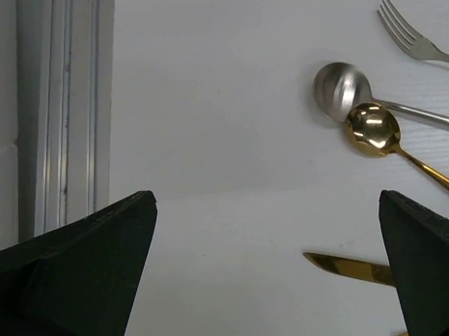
<question>For the silver fork at column 407, row 39 and the silver spoon at column 341, row 87, which is farther from the gripper's fingertips? Format: JSON</question>
<answer>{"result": "silver fork"}</answer>
<question>Tell me: right or left, which direction moves the gripper toward the gold spoon at column 371, row 127? Format: JSON</question>
<answer>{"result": "right"}</answer>
<question>vertically in the picture, does the silver fork at column 407, row 39 go down or up to reach the gold spoon at column 371, row 127? Format: JSON</question>
<answer>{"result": "down"}</answer>
